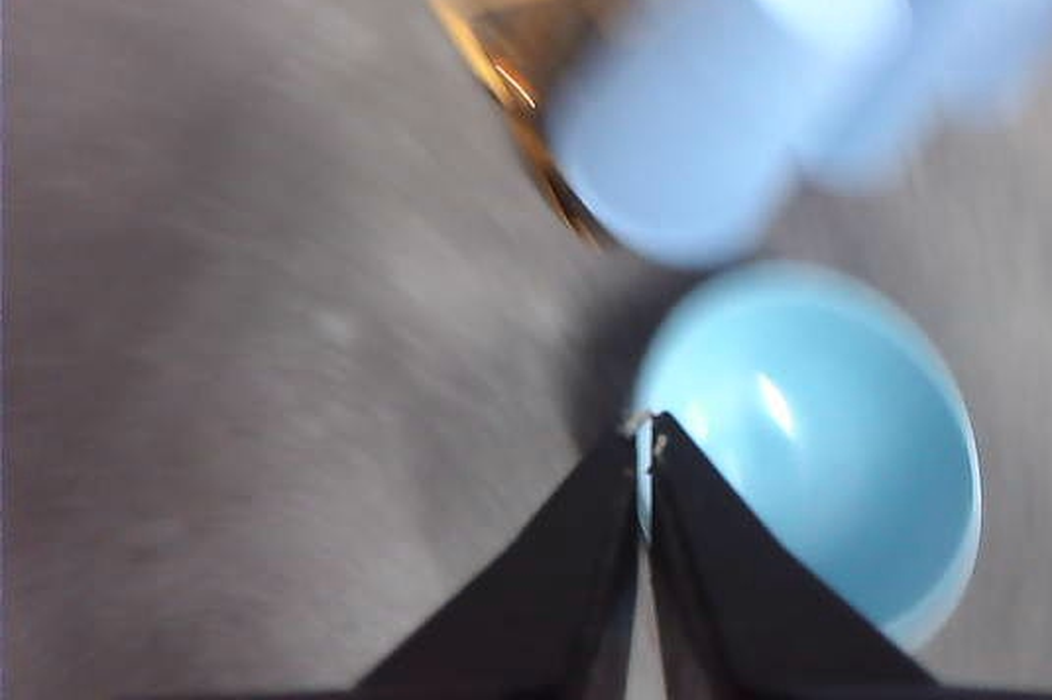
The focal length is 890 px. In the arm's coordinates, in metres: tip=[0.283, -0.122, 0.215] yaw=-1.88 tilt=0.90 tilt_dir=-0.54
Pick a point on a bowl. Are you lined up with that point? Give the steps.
Bowl: pixel (826, 435)
Where the gripper would land if it went straight down: (484, 610)
Gap right in the picture ≈ 0.122 m
Gap up in the picture ≈ 0.061 m
Picture right, in the arm's axes = (cos(yaw), sin(yaw)) = (cos(-1.88), sin(-1.88)) = (-0.304, -0.953)
Picture up, in the arm's axes = (-sin(yaw), cos(yaw)) = (0.953, -0.304)
Move = gap right * picture right + gap up * picture up = 0.122 * (-0.304, -0.953) + 0.061 * (0.953, -0.304) = (0.021, -0.135) m
Target = tip + move = (0.283, -0.122) + (0.021, -0.135) = (0.304, -0.257) m
Length of the move = sqrt(0.021^2 + (-0.135)^2) = 0.137 m
Lined up (within 0.02 m)? 0.137 >= 0.02, so no
